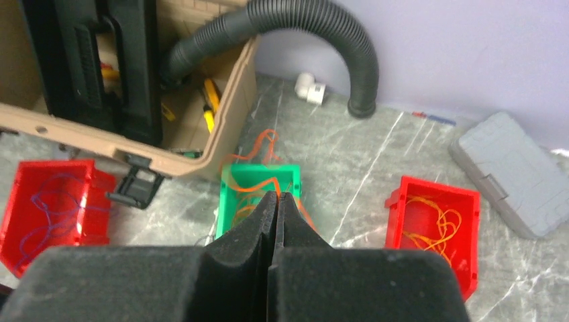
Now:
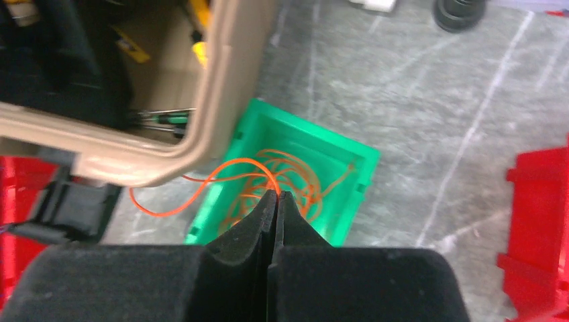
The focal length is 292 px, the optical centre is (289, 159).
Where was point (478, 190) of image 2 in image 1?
[368, 212]
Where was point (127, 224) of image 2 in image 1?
[144, 219]
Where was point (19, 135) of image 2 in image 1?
[126, 149]
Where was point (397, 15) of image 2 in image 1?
[326, 107]
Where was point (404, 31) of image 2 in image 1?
[330, 116]
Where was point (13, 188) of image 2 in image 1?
[88, 184]
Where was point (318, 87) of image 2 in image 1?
[276, 144]
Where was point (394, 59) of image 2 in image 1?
[323, 131]
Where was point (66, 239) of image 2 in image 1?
[135, 201]
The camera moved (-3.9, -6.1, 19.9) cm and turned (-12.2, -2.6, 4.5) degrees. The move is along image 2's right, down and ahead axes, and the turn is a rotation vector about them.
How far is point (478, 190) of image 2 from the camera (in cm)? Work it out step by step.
In image 1: (368, 212)
Lens distortion: small
With the camera's turn undone = (368, 212) rotated by (12.2, 2.6, -4.5) degrees = (383, 143)
Parallax in x = 383 - 478 = -95 px
Pixels from centre = 383 - 289 = 94 px
Depth = (focal length · move right - pixels from centre · move ahead) / parallax = (292 · (-3.9) - 94 · 19.9) / (-95) = (-1138.8 - 1870.6) / (-95) = -3009.4 / (-95) = 31.7 cm
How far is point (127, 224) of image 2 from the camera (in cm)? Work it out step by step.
In image 1: (144, 219)
Lens distortion: small
With the camera's turn undone = (144, 219) rotated by (12.2, 2.6, -4.5) degrees = (166, 166)
Parallax in y = 166 - 224 = -58 px
Pixels from centre = 166 - 159 = 7 px
Depth = (focal length · move down - pixels from centre · move ahead) / parallax = (292 · (-6.1) - 7 · 19.9) / (-58) = (-1781.2 - 139.3) / (-58) = -1920.5 / (-58) = 33.1 cm
